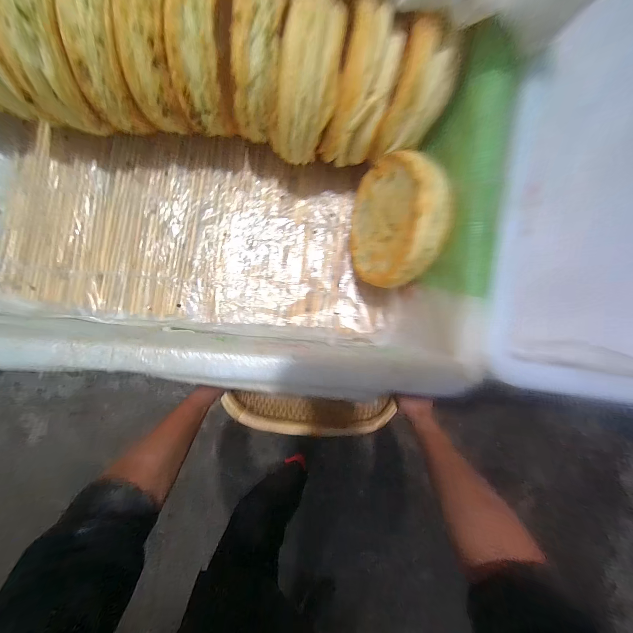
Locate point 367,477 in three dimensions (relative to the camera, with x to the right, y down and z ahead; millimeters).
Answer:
(231, 723, 1195)

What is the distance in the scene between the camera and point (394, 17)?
6.70 inches

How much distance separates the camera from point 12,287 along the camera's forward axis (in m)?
0.233

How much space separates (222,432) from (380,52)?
1192 millimetres

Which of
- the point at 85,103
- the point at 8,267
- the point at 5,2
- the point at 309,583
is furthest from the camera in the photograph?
the point at 309,583

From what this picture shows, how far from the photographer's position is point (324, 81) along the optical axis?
6.76 inches

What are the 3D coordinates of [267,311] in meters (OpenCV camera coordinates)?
(-0.046, -0.005, 0.252)

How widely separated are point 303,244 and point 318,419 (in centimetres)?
52.5

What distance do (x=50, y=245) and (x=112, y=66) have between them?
0.160 meters

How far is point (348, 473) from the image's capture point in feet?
3.990

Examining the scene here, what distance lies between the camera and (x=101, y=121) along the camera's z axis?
8.15 inches

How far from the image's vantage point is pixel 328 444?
1.268 m

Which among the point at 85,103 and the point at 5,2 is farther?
the point at 85,103

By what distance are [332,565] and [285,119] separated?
4.932 feet

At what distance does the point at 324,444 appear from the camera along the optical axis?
1.273 metres

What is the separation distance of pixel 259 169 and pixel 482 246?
0.207 m

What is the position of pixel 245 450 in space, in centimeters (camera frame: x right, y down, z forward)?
(-29.0, 54.7, 108.6)

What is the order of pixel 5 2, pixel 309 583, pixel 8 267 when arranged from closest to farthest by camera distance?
1. pixel 5 2
2. pixel 8 267
3. pixel 309 583

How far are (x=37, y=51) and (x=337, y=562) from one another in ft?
5.084

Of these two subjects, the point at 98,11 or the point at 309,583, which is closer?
the point at 98,11

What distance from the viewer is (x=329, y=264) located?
259 millimetres

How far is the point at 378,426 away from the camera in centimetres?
62.3

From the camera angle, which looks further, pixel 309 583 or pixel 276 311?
pixel 309 583
